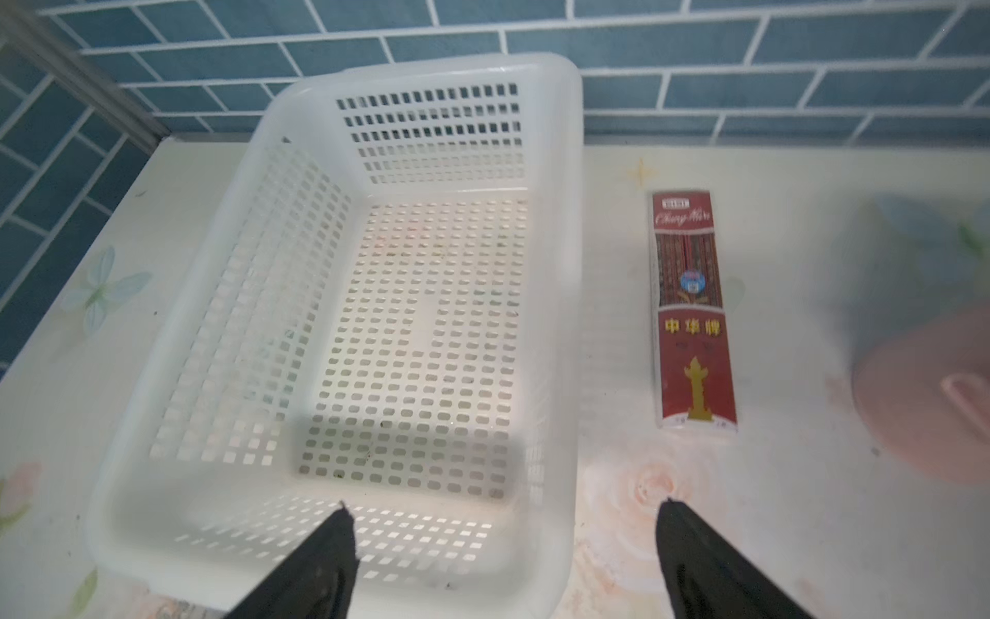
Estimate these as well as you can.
camera range to the white basket @ [362, 366] ... 308 mm
the white basket @ [362, 366] lateral offset ... 123 mm to the left
